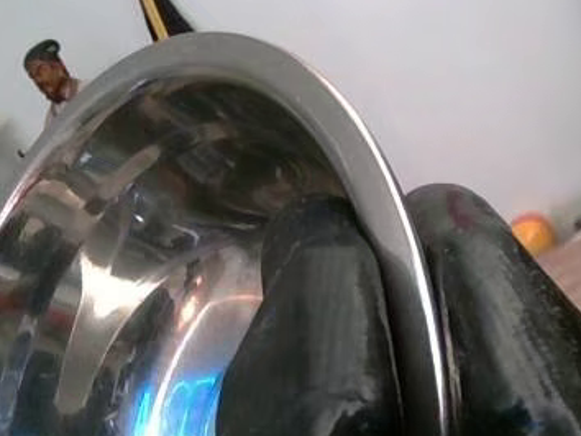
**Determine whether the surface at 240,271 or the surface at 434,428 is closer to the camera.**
the surface at 434,428

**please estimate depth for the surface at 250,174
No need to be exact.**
~14 cm

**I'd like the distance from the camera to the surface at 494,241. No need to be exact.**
~7 cm

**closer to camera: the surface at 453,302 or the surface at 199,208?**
the surface at 453,302

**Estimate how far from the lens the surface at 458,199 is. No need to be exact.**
~8 cm

